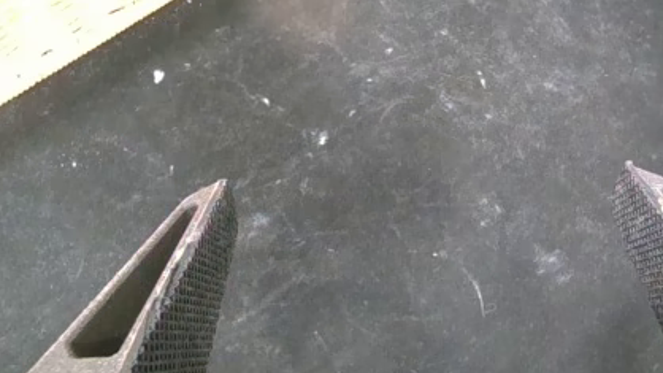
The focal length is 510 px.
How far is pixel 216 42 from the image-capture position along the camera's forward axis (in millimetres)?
291

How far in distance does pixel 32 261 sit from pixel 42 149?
55mm

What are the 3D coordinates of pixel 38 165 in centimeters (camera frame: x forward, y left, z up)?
(26.1, 14.0, 1.0)

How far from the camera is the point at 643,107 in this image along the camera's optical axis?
29.7cm

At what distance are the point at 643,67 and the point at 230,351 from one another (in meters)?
0.293

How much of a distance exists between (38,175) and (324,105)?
0.143 m

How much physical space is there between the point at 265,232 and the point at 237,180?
31 mm

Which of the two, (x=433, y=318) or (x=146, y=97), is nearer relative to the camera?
(x=433, y=318)

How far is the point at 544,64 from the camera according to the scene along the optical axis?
0.990 ft

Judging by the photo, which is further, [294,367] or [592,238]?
[592,238]

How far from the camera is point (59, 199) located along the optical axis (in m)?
0.257

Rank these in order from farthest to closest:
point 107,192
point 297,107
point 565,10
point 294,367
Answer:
point 565,10 → point 297,107 → point 107,192 → point 294,367

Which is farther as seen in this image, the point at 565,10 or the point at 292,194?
the point at 565,10

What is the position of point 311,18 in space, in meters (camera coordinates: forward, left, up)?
(0.300, 0.011, 0.096)

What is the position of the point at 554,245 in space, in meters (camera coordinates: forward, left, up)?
(0.265, -0.120, -0.032)

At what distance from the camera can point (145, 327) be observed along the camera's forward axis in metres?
0.082

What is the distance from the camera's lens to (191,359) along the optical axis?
9.6cm

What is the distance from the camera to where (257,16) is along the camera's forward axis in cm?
29.8

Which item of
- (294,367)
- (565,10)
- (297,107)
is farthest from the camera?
(565,10)

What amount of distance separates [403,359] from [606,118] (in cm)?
18.7

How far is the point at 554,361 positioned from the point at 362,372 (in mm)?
98

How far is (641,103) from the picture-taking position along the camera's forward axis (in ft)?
0.975

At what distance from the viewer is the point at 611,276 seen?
0.857 ft
